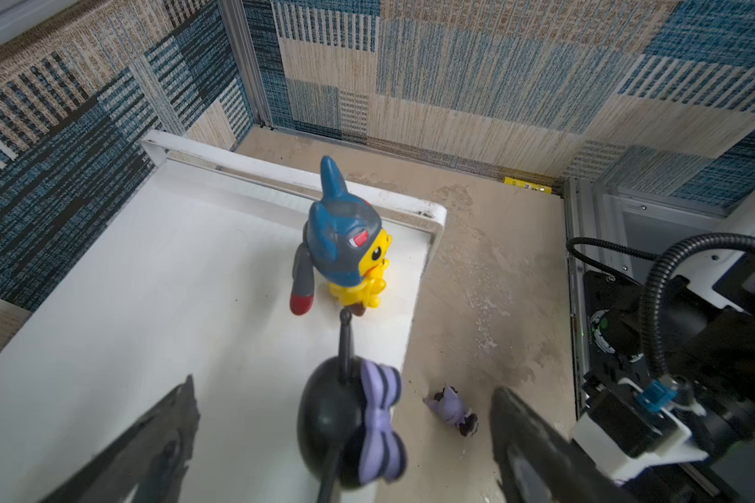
The gap between the jaw tips and the yellow blue-hooded toy at pixel (346, 253) is about 51 millimeters.
Measured from the fingertips, the black-purple eared toy at pixel (331, 428) is 6 millimeters away.
